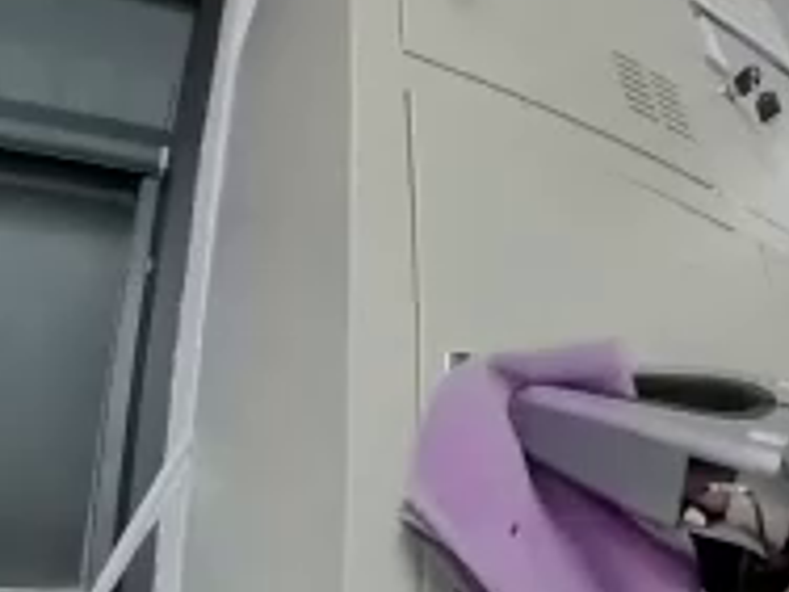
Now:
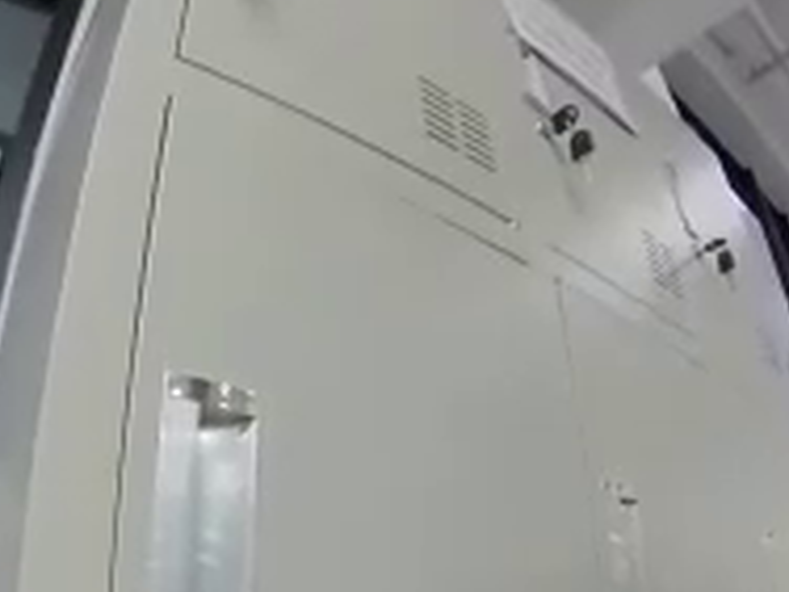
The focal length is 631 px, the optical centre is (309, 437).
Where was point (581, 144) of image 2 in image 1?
[768, 106]
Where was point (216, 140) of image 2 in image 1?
[452, 130]
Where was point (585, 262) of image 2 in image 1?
[782, 224]
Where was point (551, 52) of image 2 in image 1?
[720, 11]
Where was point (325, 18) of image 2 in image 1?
[519, 1]
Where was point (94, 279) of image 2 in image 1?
[375, 268]
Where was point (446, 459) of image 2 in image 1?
hidden
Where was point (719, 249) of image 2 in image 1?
out of view
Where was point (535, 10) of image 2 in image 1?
out of view
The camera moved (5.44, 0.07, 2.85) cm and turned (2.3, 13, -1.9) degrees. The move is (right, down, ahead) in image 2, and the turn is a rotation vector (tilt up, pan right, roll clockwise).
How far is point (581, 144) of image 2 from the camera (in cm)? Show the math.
Match in image 1: (768, 106)
Lens distortion: too large to triangulate
Depth by eye ~ 47.3 cm
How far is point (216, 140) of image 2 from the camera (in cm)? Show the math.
Match in image 1: (452, 130)
Lens distortion: too large to triangulate
Depth by eye ~ 29.5 cm
